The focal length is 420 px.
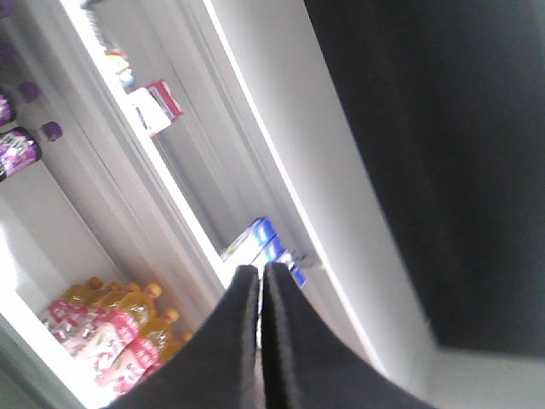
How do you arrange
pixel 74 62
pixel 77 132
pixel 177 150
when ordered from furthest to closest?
pixel 177 150
pixel 77 132
pixel 74 62

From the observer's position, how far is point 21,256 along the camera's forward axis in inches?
37.77

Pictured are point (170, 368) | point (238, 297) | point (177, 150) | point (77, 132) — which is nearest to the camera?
point (170, 368)

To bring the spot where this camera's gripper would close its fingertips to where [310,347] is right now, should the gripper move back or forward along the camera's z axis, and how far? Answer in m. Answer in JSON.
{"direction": "back", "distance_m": 0.045}

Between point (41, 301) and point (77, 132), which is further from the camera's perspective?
point (41, 301)

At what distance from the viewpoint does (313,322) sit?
8.6 centimetres

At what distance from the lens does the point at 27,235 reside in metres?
0.98

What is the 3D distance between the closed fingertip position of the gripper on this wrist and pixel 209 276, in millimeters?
732

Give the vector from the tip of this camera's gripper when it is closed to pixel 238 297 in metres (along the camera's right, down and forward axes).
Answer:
(-0.005, -0.006, -0.027)

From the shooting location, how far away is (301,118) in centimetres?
129.7

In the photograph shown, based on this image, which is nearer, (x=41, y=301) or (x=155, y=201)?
(x=155, y=201)

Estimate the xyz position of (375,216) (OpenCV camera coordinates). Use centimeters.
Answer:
(43.1, 10.8, 158.9)

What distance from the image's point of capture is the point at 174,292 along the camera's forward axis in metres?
0.94

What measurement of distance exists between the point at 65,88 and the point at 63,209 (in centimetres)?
36.7

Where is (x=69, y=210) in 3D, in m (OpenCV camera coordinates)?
(-0.467, 0.057, 1.029)

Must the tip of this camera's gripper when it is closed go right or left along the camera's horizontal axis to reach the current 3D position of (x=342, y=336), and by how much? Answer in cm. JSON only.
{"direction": "right", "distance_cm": 16.6}

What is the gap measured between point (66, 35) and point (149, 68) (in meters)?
0.33

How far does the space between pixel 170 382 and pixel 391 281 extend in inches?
65.31

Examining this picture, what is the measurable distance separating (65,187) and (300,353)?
3.381ft

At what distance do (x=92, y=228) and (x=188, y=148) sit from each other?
305mm

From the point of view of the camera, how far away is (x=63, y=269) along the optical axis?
1.03 metres

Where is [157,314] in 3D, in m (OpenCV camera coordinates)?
(-0.238, 0.291, 0.964)

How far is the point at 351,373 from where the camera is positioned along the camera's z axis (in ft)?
0.22

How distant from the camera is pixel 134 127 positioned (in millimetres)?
732

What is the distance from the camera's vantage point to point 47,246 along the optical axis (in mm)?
1007

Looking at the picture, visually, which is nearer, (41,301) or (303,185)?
(41,301)
